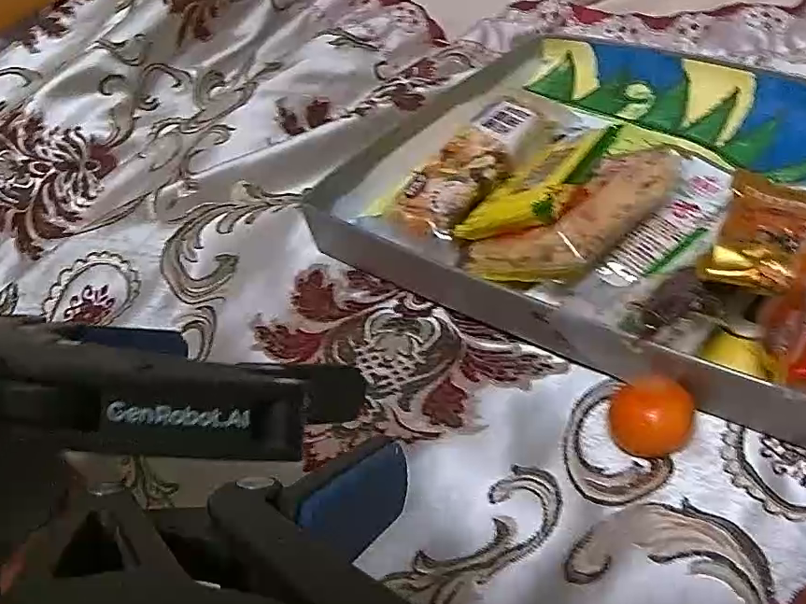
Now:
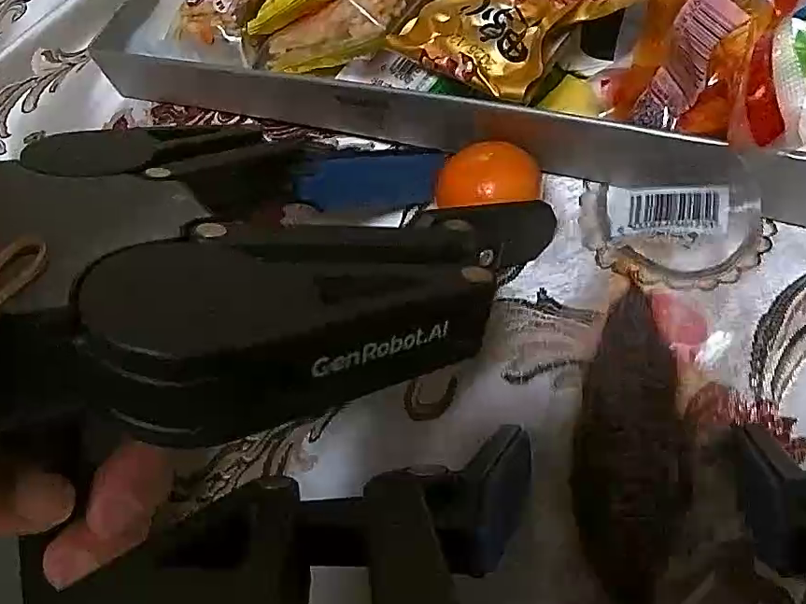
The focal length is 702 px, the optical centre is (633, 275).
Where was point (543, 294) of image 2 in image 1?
[686, 502]
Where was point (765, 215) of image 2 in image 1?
out of view
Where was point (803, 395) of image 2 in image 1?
out of view
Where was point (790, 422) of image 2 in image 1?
out of view
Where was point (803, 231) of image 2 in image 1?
out of view
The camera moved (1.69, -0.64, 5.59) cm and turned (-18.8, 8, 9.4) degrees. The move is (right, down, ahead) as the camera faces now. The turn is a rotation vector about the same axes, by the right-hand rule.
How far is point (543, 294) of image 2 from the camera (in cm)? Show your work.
Same point in image 1: (686, 502)
Lens distortion: too large to triangulate
Depth by eye ≈ 20.0 cm
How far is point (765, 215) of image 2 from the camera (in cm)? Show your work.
Same point in image 1: out of view, so can't triangulate
Depth by eye ≈ 21.7 cm
